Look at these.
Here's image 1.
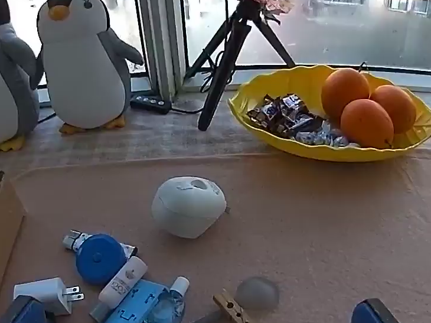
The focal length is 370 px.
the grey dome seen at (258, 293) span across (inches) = 1.6
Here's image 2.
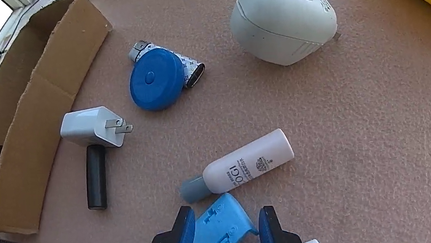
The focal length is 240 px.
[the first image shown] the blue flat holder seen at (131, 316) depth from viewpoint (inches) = 11.6
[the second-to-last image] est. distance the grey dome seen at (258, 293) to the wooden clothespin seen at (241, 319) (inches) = 1.4
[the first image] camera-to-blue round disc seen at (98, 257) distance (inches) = 13.2
